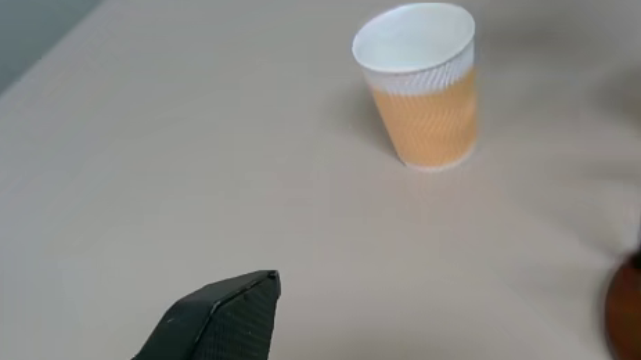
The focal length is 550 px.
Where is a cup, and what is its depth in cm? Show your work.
Pixel: (416, 51)
Opposite edges: (412, 5), (416, 168)
Size in pixels = √((416 - 412)² + (168 - 5)²) = 163 px
Real size ≈ 10.2 cm
Depth = focal length · real size / size in pixels = 550 · 10.2 / 163 = 34.4 cm
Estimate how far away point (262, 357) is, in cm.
9.6
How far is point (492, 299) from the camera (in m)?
0.290
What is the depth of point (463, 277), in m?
0.303
